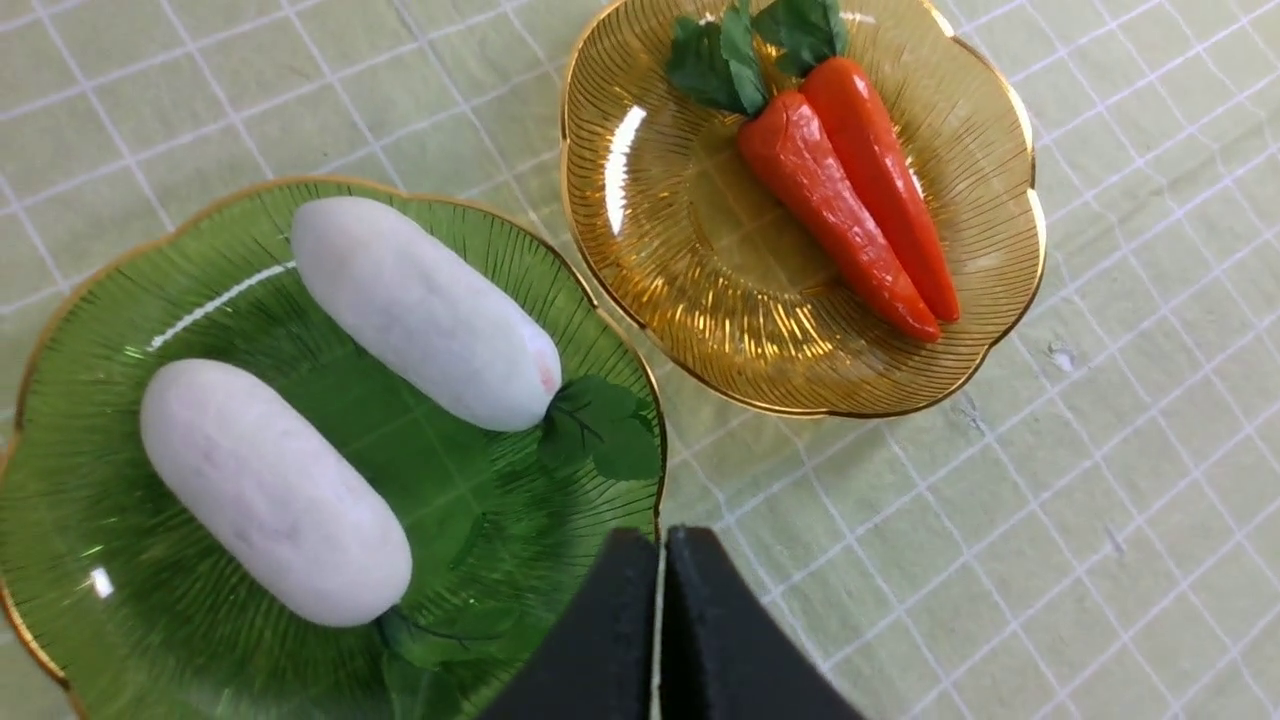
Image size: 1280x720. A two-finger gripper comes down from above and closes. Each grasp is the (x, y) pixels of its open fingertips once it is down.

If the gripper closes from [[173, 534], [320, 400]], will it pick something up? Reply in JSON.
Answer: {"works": true}

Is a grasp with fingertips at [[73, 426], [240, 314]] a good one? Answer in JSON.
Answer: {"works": false, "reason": "slips"}

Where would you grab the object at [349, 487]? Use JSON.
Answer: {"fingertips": [[199, 561], [354, 430]]}

